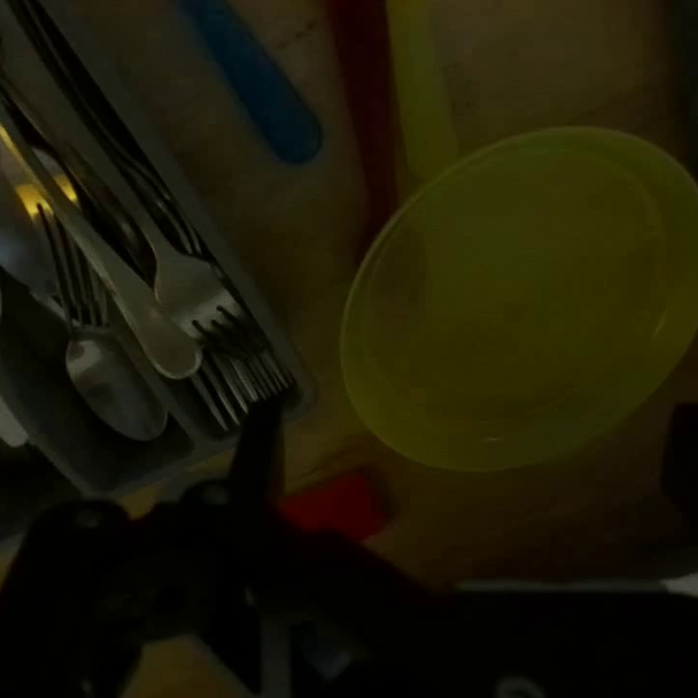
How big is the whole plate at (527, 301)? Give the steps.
Real size: about 18.5 cm
Opposite edges: (383, 442), (669, 156)
Size in the image = sqrt((669 - 383)^2 + (442 - 156)^2) = 404 px
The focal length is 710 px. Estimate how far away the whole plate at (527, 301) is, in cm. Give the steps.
Depth = focal length * real size / size in the image = 710 * 18.5 / 404 = 32.5 cm
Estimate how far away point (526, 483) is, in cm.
43.1
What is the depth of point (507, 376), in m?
0.383
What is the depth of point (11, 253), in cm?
29.0
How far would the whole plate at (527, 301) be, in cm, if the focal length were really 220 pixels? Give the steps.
Depth = focal length * real size / size in the image = 220 * 18.5 / 404 = 10.1 cm
